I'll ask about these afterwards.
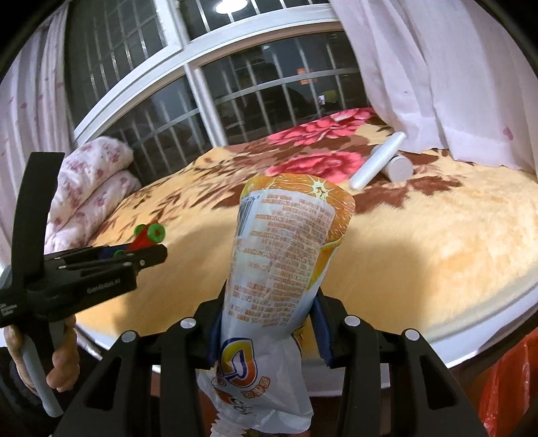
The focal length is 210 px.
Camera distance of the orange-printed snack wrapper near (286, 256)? 8.6cm.
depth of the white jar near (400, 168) 25.4cm.
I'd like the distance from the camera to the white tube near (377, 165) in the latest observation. 26.0cm.
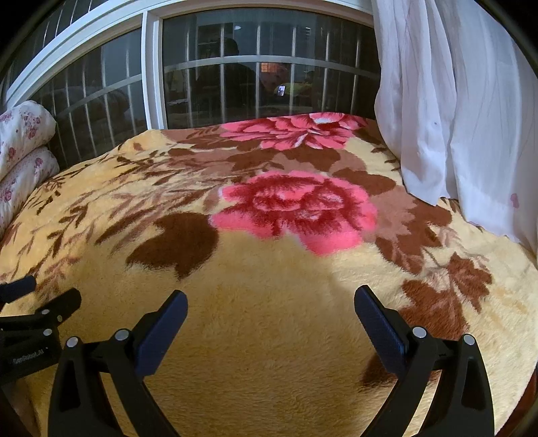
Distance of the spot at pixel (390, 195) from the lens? 28.2cm.
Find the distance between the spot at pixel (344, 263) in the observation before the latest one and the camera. 14.9cm.
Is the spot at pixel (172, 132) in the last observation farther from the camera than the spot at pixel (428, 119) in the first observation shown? Yes.
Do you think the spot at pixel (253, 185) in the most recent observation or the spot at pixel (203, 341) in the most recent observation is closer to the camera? The spot at pixel (203, 341) in the most recent observation.
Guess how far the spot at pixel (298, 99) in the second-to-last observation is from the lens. 70.5cm.
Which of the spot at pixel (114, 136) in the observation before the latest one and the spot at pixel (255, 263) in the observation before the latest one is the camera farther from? The spot at pixel (114, 136) in the observation before the latest one.
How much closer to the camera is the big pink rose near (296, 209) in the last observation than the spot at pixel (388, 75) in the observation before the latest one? 5.8cm.
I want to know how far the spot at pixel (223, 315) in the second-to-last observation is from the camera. 8.4cm.
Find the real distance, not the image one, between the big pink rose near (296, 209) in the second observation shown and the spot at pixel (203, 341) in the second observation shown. 17.6cm.
